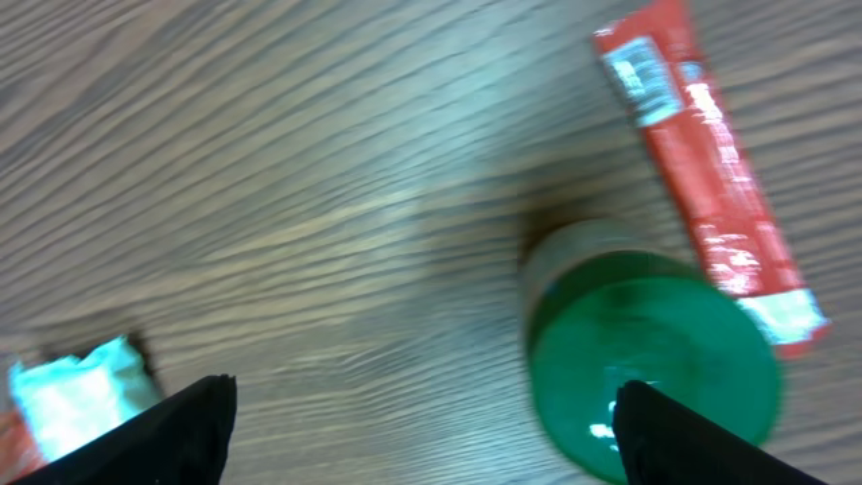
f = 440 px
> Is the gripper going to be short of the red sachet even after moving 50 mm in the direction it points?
yep
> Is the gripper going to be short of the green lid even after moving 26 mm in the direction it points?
nope
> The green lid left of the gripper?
nope
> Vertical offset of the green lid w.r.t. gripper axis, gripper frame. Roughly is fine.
Jog 2 mm up.
